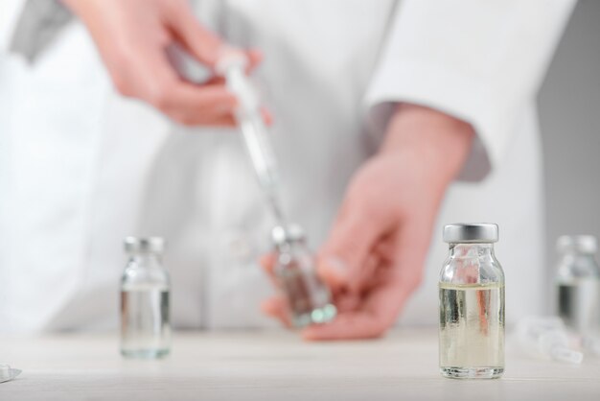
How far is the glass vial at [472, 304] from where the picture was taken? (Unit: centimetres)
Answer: 45.1 centimetres
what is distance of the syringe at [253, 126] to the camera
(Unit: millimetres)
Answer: 626 millimetres
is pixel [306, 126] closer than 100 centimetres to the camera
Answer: Yes
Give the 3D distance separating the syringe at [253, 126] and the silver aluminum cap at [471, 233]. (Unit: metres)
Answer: 0.202 metres
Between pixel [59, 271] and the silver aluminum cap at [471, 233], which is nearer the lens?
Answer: The silver aluminum cap at [471, 233]
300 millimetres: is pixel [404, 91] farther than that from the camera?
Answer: Yes
